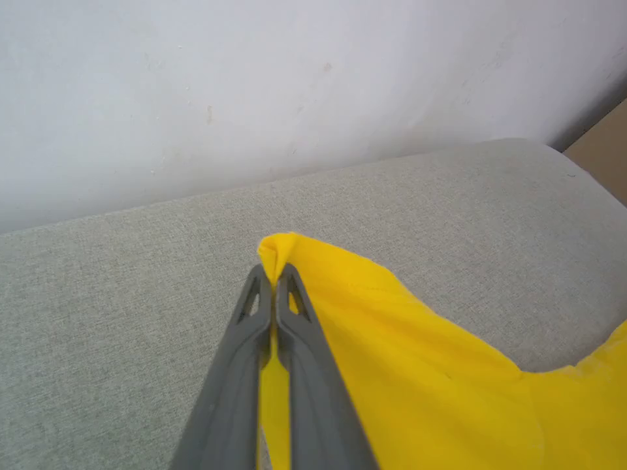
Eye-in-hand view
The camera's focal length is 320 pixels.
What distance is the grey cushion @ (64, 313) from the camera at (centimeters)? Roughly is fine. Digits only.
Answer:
16
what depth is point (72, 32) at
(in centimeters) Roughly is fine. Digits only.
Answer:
19
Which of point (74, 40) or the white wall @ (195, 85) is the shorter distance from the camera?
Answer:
point (74, 40)
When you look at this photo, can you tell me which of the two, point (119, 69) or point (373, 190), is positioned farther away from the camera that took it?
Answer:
point (373, 190)
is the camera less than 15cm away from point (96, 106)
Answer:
nope
